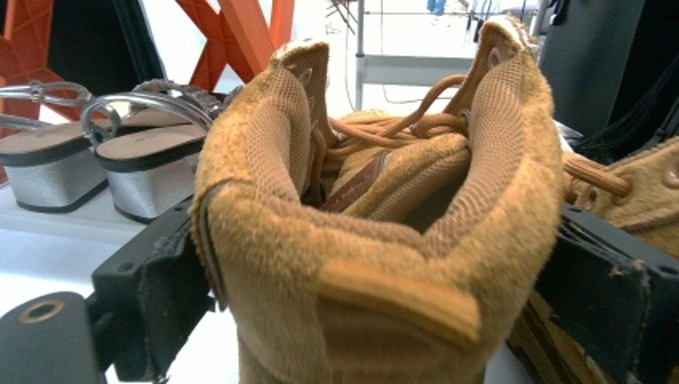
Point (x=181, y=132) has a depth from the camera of ten inches.
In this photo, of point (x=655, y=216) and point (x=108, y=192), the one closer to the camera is point (x=655, y=216).
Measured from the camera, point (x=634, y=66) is forty-four inches away.
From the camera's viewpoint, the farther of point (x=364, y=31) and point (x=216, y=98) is point (x=364, y=31).
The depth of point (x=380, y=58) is sixty-four inches.
